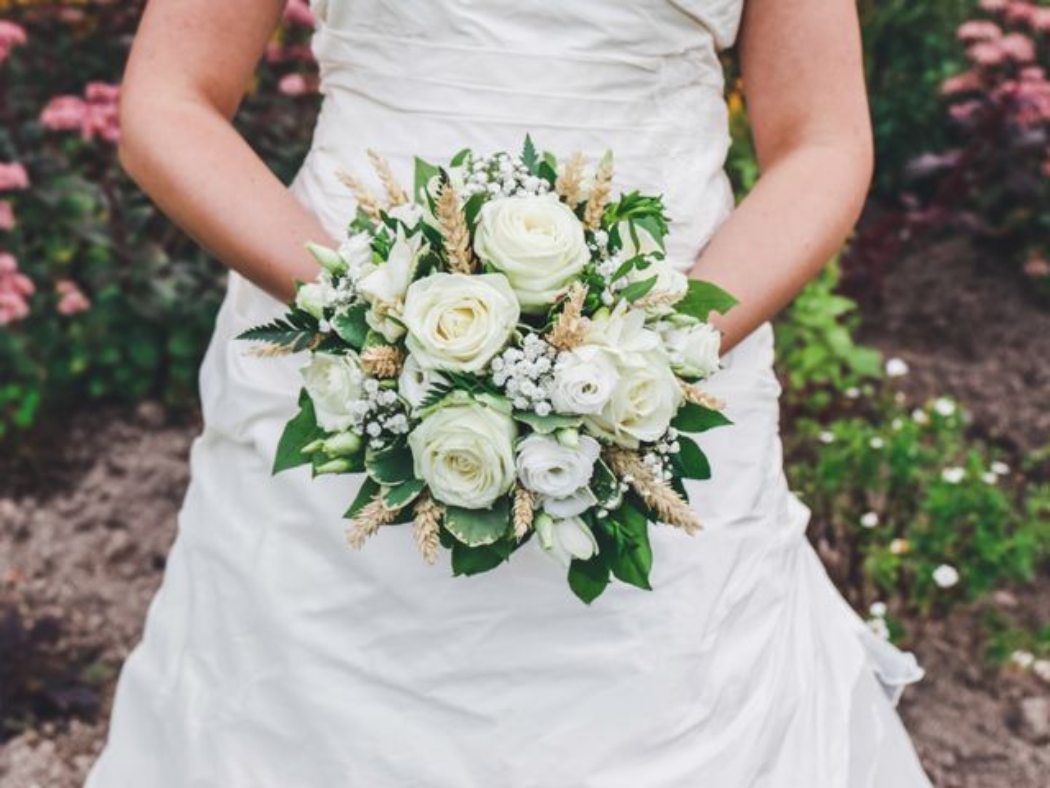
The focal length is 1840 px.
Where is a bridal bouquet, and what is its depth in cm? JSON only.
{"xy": [506, 365], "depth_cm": 102.6}
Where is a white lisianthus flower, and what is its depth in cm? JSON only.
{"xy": [635, 380], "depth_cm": 103.0}
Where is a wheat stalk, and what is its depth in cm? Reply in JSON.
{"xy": [653, 490], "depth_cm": 106.2}
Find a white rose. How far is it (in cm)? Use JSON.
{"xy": [458, 320], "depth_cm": 101.9}
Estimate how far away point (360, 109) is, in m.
1.31
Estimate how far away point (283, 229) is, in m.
1.24
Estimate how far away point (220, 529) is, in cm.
131.5
